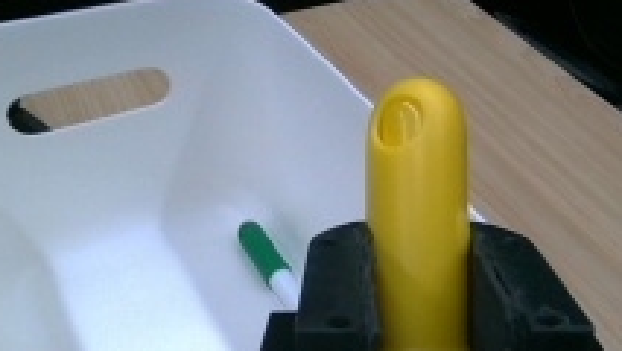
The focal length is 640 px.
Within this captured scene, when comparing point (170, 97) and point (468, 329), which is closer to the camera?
point (468, 329)

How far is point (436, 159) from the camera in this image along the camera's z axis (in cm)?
10.1

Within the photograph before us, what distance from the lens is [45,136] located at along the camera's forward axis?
1.124 feet

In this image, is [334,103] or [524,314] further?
[334,103]

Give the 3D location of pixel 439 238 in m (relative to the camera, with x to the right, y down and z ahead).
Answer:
(0.020, 0.010, 0.098)

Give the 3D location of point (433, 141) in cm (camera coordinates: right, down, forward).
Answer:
(2.0, -0.5, 10.2)

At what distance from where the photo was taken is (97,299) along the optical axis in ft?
1.207

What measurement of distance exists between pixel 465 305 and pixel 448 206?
0.016 metres

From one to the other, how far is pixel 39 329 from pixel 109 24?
0.536 feet

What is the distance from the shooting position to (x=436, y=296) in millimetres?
96

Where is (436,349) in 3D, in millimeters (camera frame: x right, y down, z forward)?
(19, 27, 94)

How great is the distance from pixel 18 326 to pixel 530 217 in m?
0.329

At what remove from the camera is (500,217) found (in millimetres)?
440

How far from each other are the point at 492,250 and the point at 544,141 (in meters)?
0.449

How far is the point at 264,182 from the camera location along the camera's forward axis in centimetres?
39.6

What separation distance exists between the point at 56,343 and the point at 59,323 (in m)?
0.014

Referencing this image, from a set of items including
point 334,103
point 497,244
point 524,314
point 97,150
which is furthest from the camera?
point 97,150

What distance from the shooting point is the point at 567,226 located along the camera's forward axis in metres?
0.438

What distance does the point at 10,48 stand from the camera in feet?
1.011

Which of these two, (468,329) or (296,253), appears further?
(296,253)

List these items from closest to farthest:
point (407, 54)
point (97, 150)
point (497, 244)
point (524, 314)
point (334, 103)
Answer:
point (524, 314) < point (497, 244) < point (334, 103) < point (97, 150) < point (407, 54)

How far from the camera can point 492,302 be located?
0.084 metres

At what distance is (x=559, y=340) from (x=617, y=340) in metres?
0.343
